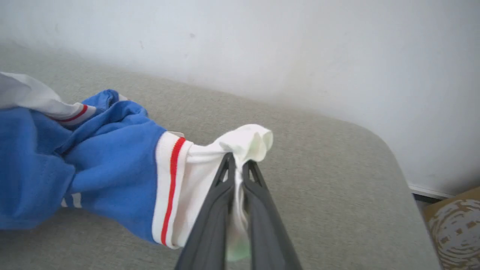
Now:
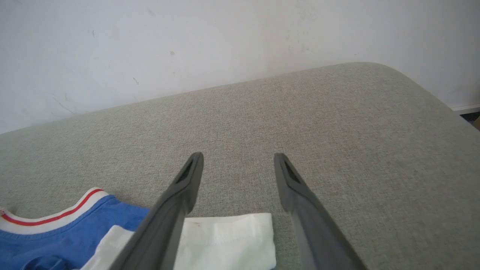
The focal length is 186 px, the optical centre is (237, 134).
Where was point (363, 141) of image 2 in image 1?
[339, 231]
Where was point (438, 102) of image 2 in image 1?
[413, 208]
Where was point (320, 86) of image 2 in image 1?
[322, 147]
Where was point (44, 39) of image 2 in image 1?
out of view
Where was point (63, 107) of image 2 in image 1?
[50, 37]
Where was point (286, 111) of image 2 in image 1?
[283, 165]
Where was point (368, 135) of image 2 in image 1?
[345, 225]
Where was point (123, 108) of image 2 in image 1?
[118, 77]
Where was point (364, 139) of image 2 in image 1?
[340, 229]
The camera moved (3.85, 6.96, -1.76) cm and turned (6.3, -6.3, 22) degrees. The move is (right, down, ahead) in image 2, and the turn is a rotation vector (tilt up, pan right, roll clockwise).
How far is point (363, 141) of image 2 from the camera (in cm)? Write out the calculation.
In image 1: (339, 231)
Lens distortion: small
With the camera's turn undone = (339, 231) rotated by (-6.3, 6.3, -22) degrees = (412, 210)
Disparity in y = 210 - 141 = 69 px
Pixels from centre = 210 - 134 = 76 px
Depth = (focal length * move down - pixels from centre * move ahead) / disparity = (186 * 6.96 - 76 * (-1.76)) / 69 = (1294.56 - (-133.76)) / 69 = 1428.32 / 69 = 20.7 cm
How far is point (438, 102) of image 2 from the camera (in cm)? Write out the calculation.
In image 1: (413, 208)
Lens distortion: too large to triangulate
Depth by eye ~ 24.2 cm
